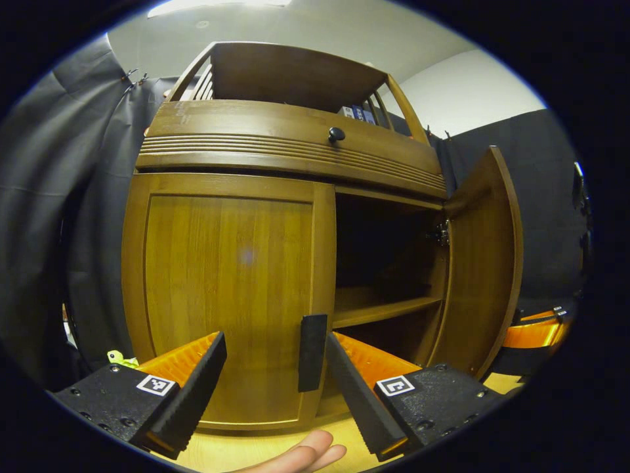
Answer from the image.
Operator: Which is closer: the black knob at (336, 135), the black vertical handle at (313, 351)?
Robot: the black vertical handle
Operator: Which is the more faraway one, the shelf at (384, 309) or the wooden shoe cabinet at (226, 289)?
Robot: the shelf
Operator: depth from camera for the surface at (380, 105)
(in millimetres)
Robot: 553 millimetres
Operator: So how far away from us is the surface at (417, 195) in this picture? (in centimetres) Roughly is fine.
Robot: 35 centimetres
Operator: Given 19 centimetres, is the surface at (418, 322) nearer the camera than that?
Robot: no
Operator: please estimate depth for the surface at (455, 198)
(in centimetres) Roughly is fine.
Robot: 35 centimetres
